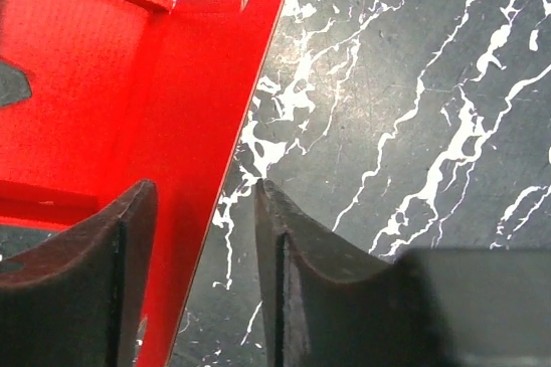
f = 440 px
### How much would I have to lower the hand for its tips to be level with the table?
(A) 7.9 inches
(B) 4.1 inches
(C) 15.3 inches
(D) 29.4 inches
B

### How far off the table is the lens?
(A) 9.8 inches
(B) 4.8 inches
A

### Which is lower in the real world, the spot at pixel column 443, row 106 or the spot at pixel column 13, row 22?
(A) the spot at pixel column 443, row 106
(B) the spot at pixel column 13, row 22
A

